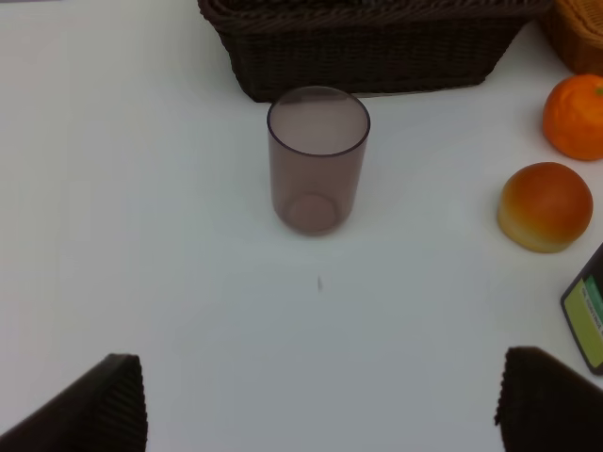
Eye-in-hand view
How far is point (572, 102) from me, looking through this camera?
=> The depth is 18.6 inches.
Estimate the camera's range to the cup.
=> I'd estimate 13.9 inches.
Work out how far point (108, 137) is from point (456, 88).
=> Somewhere around 12.6 inches.
